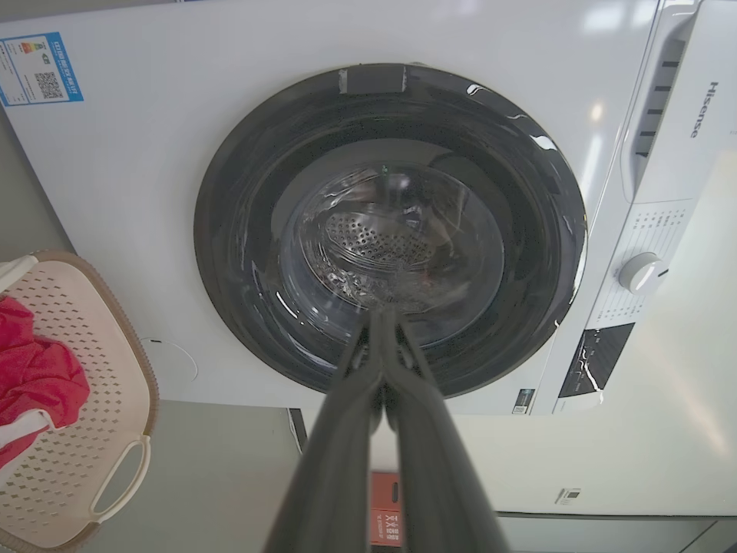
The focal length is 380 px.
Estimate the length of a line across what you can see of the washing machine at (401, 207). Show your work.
Physical size ≈ 87.7 cm
Endpoints: (53, 207), (690, 207)
Apparent size = 690 − 53 = 637 px
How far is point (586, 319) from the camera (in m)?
0.595
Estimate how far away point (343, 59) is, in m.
0.397
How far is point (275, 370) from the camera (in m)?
0.628
